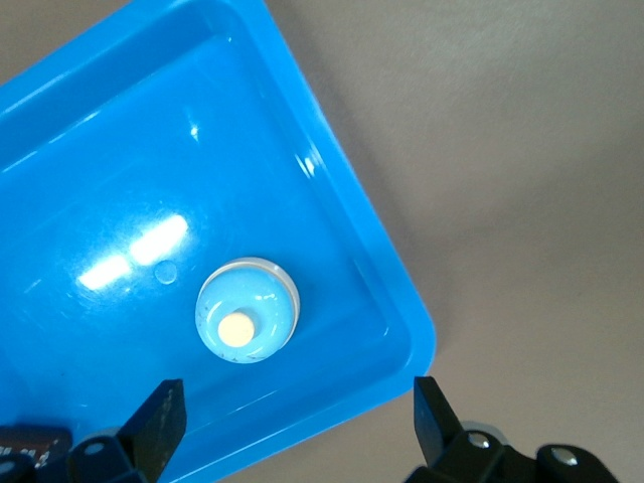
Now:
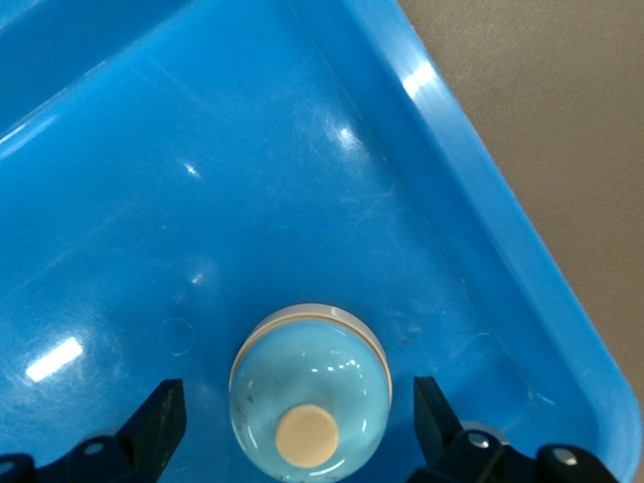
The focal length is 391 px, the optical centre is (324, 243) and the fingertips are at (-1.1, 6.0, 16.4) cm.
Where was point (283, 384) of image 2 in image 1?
[226, 301]
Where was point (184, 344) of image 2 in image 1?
[171, 277]
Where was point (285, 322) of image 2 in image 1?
[234, 266]
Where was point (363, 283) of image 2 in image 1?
[289, 247]
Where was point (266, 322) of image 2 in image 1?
[224, 265]
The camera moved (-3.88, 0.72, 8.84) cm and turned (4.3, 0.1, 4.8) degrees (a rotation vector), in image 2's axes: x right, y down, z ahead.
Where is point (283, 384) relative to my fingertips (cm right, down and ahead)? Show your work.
In image 1: (226, 301)
Lens distortion: small
Without the rotation = (226, 301) rotated by (-4.3, -0.1, -4.8) degrees = (230, 340)
Shift in x = 230 - 283 = -53 px
Pixels from centre = 230 - 324 = -94 px
Depth = (focal length * move right - pixels from centre * move ahead) / shift = (391 * (-3.88) - (-94) * 8.84) / (-53) = (-1517.08 - (-830.96)) / (-53) = -686.12 / (-53) = 12.9 cm
Right of the camera = (x - centre x) * depth / focal length = (283 - 324) * 12.9 / 391 = -1.4 cm
Down from the camera = (y - centre y) * depth / focal length = (384 - 243) * 12.9 / 391 = 4.7 cm
Offset = (right, down, depth) - fingertips = (-1.4, 4.7, 12.9) - (-1.1, 6.0, 16.4) = (-0.3, -1.3, -3.5) cm
Would the fingertips close on that exact spot? maybe
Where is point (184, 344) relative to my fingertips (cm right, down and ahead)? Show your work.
In image 1: (171, 277)
Lens distortion: small
Without the rotation = (171, 277) rotated by (-4.3, -0.1, -4.8) degrees = (173, 320)
Shift in y = 320 - 344 = -24 px
Pixels from centre = 320 - 243 = 77 px
Depth = (focal length * move down - pixels from centre * move ahead) / shift = (391 * 0.72 - 77 * 8.84) / (-24) = (281.52 - 680.68) / (-24) = -399.16 / (-24) = 16.6 cm
Right of the camera = (x - centre x) * depth / focal length = (184 - 324) * 16.6 / 391 = -5.9 cm
Down from the camera = (y - centre y) * depth / focal length = (344 - 243) * 16.6 / 391 = 4.3 cm
Offset = (right, down, depth) - fingertips = (-5.9, 4.3, 16.6) - (-1.1, 6.0, 16.4) = (-4.8, -1.7, 0.2) cm
Would the fingertips close on that exact spot? maybe
